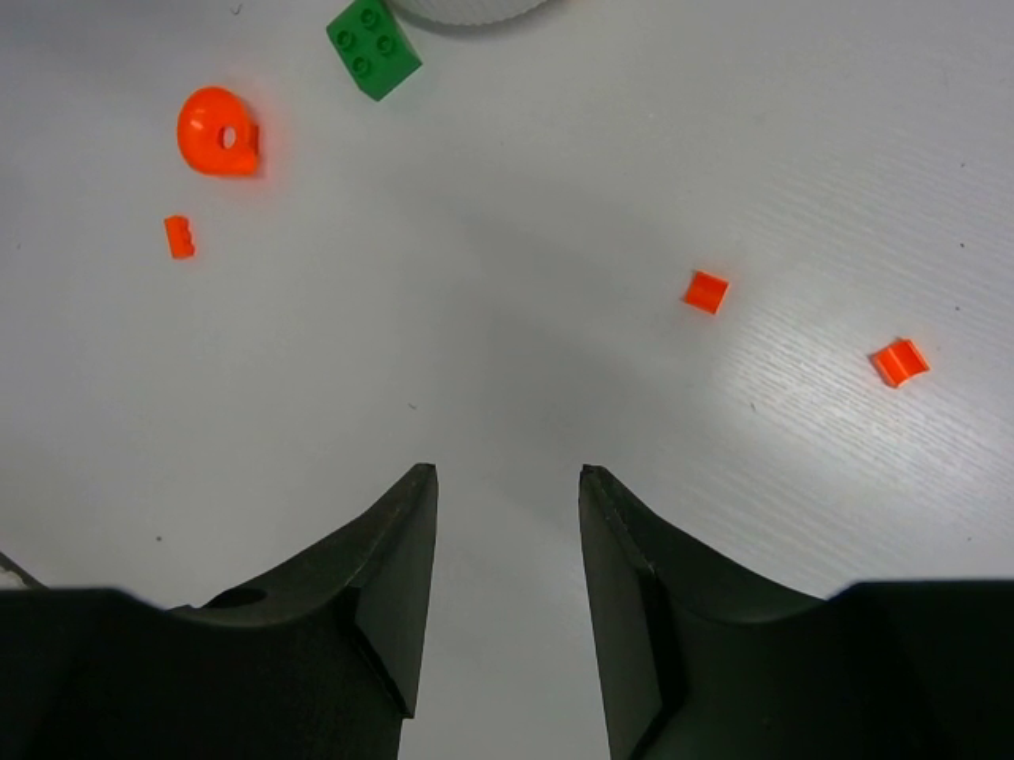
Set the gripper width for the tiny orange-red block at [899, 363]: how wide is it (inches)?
around 0.7 inches
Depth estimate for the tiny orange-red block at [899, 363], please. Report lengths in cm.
around 27.0 centimeters
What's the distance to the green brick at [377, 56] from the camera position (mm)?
around 309 millimeters
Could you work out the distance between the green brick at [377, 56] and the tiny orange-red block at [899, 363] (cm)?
around 28.5 centimeters
